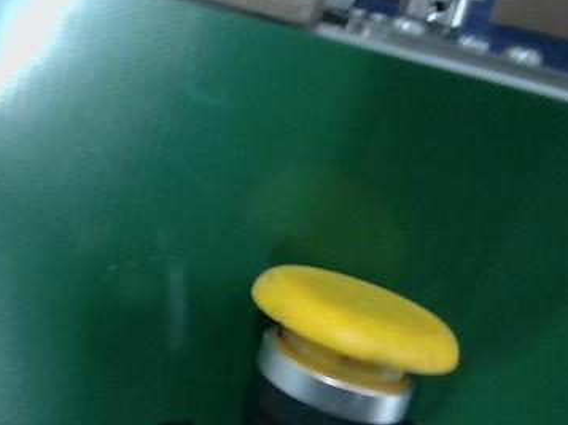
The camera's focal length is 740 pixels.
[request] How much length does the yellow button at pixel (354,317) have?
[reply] close to 1.6 inches
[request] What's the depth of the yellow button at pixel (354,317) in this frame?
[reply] Roughly 5.4 inches.
